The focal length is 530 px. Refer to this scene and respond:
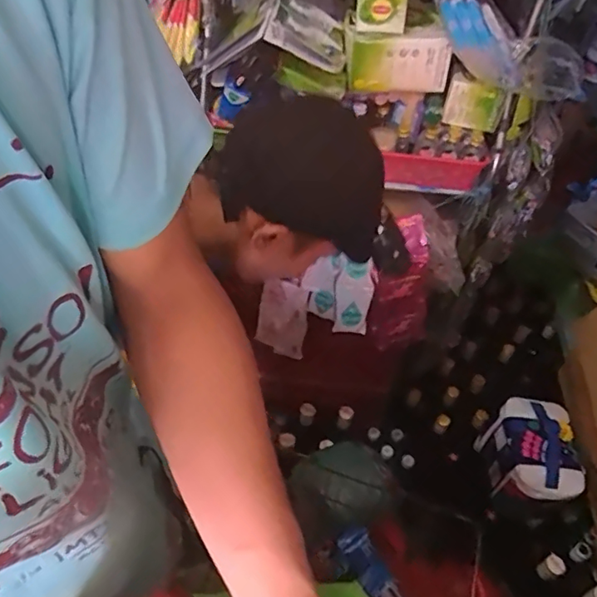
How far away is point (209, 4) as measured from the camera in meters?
0.794

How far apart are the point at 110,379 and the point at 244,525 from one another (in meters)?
0.136

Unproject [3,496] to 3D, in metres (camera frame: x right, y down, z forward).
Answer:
(-0.141, 0.095, 0.256)

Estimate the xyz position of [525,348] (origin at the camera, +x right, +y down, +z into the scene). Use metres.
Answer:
(0.696, 0.154, 1.635)

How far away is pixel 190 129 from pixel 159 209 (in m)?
0.058

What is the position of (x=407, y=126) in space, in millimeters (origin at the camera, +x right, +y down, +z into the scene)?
(173, -273, 850)

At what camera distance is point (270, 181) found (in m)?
0.816

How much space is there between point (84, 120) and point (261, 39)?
581 mm

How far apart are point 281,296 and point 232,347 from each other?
0.650 m

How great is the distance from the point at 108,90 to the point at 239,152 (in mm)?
590

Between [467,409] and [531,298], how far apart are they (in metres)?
0.394

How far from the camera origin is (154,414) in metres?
0.370

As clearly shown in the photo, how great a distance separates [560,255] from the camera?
1.383m

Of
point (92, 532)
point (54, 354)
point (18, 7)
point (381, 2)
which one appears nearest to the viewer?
point (18, 7)

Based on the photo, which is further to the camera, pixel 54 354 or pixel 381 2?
pixel 381 2

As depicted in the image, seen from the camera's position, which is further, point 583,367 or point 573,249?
point 573,249

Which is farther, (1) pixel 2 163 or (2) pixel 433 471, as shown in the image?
(2) pixel 433 471

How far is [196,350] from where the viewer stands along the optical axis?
0.358m

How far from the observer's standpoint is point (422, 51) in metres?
0.780

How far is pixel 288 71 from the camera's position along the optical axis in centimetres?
80.3

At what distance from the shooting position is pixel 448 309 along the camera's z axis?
3.860ft

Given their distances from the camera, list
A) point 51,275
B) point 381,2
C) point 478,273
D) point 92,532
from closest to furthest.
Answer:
1. point 51,275
2. point 92,532
3. point 381,2
4. point 478,273

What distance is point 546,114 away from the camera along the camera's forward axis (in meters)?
0.904
